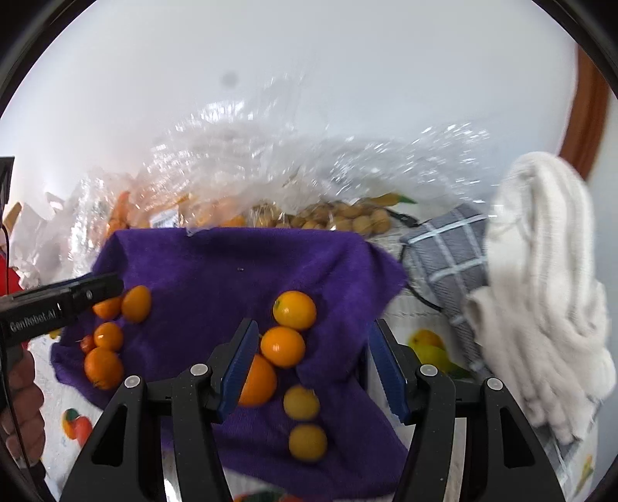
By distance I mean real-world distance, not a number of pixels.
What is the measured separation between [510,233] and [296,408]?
0.252 metres

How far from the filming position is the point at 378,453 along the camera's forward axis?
107mm

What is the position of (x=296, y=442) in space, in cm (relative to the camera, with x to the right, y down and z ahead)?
(-1.1, 11.7, 12.2)

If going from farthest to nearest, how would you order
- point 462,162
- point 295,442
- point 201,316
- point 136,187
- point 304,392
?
point 136,187
point 201,316
point 462,162
point 304,392
point 295,442

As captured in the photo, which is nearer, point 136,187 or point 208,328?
point 208,328

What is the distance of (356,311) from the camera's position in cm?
17.6

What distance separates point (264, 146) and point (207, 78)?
13.2 centimetres

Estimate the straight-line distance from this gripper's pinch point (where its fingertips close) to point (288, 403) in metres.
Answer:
0.065

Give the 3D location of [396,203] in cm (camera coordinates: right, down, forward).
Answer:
(11.5, -8.1, 30.7)

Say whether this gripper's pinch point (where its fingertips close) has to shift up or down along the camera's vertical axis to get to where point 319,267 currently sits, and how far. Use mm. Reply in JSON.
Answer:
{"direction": "up", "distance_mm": 32}

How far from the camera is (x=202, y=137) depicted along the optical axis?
0.244 m

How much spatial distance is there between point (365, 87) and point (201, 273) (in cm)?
28.5

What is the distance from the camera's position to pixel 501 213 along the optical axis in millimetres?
190

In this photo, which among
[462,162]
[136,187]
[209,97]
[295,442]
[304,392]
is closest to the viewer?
[295,442]

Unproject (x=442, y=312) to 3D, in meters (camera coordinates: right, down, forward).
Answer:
(0.125, 0.049, 0.203)

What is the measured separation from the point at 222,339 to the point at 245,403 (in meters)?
0.064

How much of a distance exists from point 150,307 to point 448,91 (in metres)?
0.432

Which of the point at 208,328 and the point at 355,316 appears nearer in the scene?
the point at 355,316

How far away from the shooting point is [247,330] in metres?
0.098

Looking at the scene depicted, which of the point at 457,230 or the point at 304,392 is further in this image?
the point at 457,230

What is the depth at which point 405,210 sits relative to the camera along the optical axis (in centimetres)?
29.6

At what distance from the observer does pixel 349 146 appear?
19.1cm

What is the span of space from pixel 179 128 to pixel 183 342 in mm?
259

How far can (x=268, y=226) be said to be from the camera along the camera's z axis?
249mm

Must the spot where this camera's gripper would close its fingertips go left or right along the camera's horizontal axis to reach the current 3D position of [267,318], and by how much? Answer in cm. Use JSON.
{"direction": "left", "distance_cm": 4.0}

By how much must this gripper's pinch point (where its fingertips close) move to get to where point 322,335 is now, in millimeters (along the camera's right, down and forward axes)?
(6, 22, 55)

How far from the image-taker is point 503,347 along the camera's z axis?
0.421 ft
